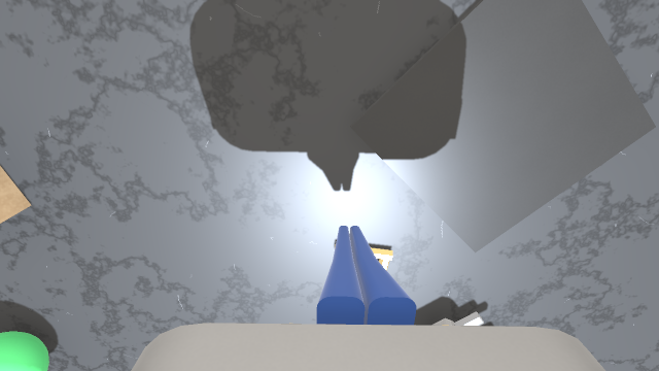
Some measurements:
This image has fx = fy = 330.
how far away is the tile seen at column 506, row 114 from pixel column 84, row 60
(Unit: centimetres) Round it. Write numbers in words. Eighteen centimetres.
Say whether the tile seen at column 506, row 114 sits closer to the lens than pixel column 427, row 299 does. Yep.
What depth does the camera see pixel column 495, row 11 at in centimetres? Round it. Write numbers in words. Thirteen centimetres.
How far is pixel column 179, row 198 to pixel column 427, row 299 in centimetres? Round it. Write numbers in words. Fifteen centimetres.
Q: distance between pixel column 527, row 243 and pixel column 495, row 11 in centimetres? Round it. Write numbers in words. Twelve centimetres.
